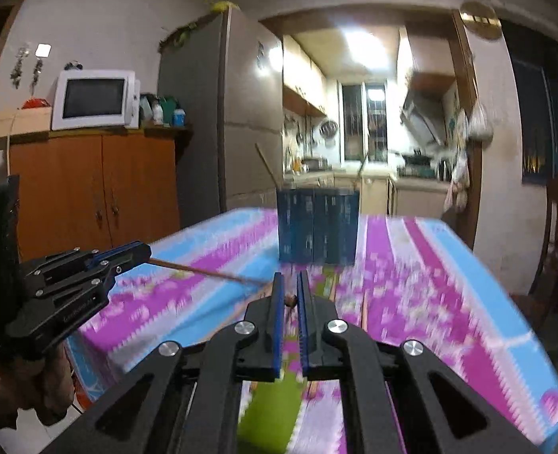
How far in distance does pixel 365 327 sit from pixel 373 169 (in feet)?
11.557

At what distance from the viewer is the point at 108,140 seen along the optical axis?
738mm

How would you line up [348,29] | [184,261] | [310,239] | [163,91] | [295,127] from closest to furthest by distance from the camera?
1. [310,239]
2. [184,261]
3. [163,91]
4. [348,29]
5. [295,127]

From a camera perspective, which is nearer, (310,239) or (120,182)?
(310,239)

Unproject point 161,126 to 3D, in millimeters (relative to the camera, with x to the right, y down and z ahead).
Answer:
(-525, -439, 929)

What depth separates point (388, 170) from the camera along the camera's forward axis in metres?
3.118

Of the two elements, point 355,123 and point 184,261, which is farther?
point 355,123

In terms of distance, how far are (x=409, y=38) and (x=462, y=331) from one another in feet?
6.617

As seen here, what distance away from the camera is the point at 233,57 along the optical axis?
3.155 ft

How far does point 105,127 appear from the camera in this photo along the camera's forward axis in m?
0.709

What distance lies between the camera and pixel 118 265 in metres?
0.157

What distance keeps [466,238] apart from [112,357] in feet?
5.968

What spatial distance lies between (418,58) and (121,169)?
6.600 feet

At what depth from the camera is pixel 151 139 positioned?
0.933 metres

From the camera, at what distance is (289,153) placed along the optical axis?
3082mm

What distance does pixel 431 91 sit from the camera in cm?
165.4

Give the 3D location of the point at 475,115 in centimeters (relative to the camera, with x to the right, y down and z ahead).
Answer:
(117.3, -66.2, 98.7)
